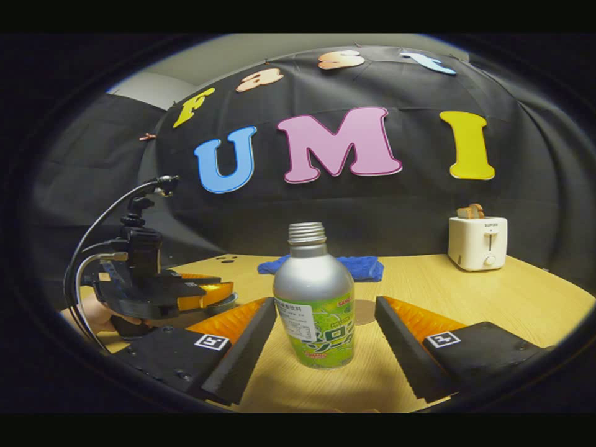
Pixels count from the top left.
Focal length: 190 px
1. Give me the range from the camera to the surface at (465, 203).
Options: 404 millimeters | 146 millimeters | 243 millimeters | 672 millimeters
404 millimeters
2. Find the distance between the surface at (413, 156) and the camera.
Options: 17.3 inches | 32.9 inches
17.3 inches
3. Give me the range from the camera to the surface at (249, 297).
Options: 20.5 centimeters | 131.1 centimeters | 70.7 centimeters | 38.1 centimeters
38.1 centimeters
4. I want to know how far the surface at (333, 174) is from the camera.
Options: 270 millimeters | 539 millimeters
539 millimeters
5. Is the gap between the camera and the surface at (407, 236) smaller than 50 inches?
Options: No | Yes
Yes
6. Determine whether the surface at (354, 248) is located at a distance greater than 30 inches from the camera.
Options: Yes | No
No
